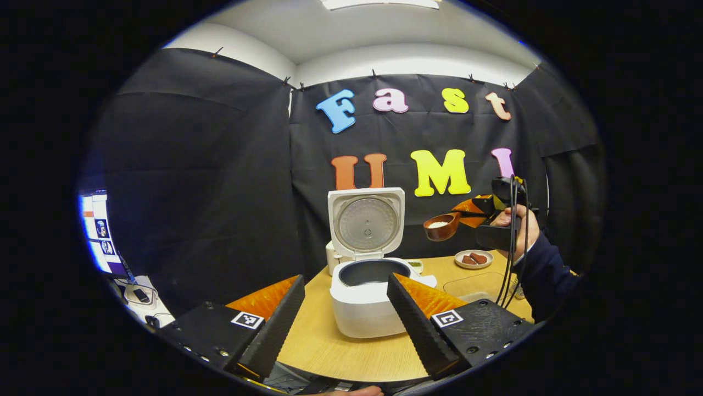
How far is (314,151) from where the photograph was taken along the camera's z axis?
3.139 feet

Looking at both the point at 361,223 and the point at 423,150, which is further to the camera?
the point at 423,150

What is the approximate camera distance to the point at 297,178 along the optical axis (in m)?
0.960

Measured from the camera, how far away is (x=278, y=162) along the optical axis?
878 millimetres

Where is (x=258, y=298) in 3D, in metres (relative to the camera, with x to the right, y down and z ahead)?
(-0.062, 0.076, 0.089)

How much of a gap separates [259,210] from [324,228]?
0.368 m

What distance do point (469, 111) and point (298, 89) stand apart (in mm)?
1169

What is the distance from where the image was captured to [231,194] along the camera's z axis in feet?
2.076

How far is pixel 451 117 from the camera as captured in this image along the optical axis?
0.798 meters

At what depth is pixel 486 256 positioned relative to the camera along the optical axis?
23.04 inches

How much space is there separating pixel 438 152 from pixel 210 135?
1.124 meters

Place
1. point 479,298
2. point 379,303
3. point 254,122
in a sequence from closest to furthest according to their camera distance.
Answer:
point 379,303 → point 479,298 → point 254,122

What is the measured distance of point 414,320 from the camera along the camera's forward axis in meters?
0.075

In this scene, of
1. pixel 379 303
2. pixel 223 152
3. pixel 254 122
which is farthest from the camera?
pixel 254 122

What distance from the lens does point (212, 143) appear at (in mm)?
538

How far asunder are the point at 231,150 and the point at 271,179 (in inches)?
10.69

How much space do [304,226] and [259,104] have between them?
844mm

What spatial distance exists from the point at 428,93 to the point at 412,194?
748mm

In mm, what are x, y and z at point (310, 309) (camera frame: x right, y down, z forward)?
(-120, 366, 410)

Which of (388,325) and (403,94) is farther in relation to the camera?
(403,94)

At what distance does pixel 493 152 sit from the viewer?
739 millimetres

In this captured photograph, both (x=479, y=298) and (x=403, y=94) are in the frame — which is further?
(x=403, y=94)

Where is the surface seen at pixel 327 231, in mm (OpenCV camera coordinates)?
(-127, 193, 941)
